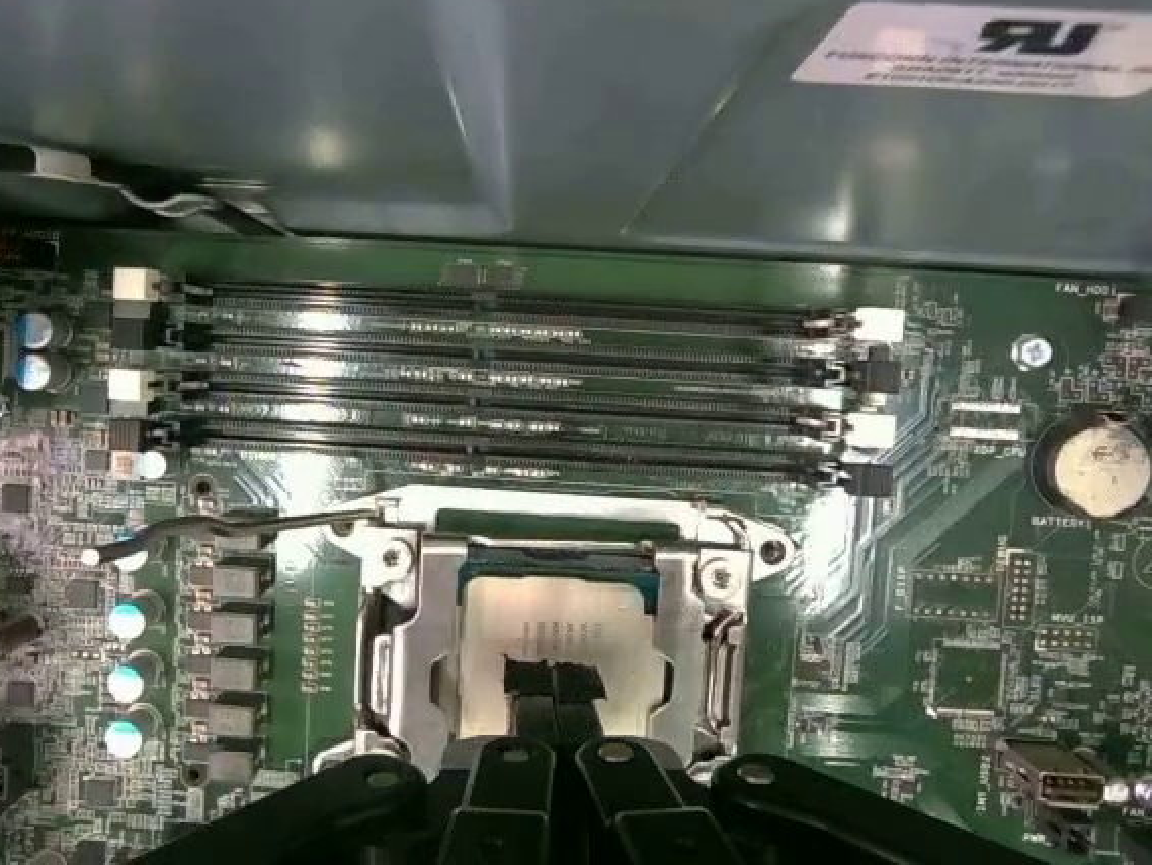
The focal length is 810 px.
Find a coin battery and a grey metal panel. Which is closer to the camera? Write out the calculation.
Coin battery: at (1092, 464), depth ≈ 16.8 cm
Grey metal panel: at (464, 75), depth ≈ 8.1 cm
Comparison: 8.1 < 16.8
Answer: grey metal panel
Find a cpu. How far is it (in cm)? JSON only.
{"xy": [555, 612], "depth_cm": 17.1}
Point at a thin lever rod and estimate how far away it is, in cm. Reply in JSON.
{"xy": [250, 525], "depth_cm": 17.9}
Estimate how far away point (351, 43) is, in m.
0.077
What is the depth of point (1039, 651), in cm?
17.7
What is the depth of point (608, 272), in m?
0.174
